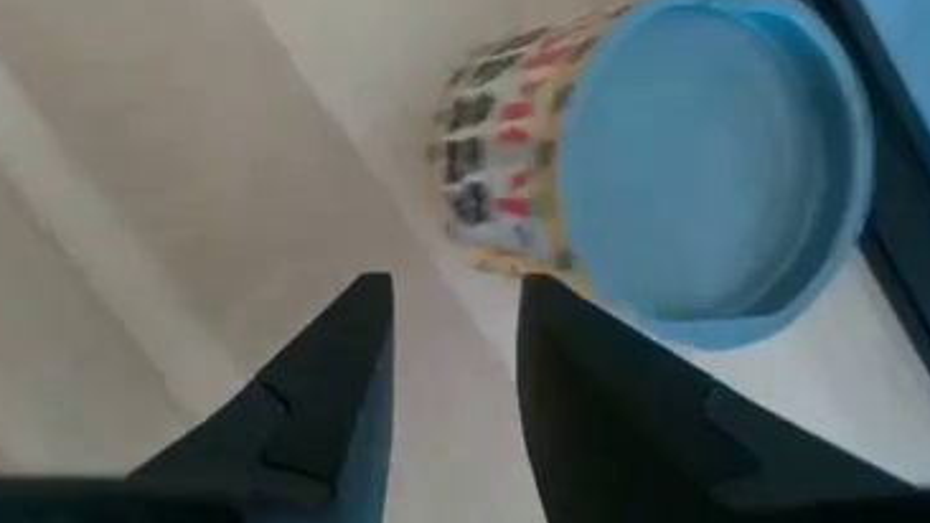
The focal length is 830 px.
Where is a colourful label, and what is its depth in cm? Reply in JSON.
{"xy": [512, 148], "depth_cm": 15.3}
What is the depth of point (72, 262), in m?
0.164
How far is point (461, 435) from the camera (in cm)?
19.2
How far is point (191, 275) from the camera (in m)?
0.172
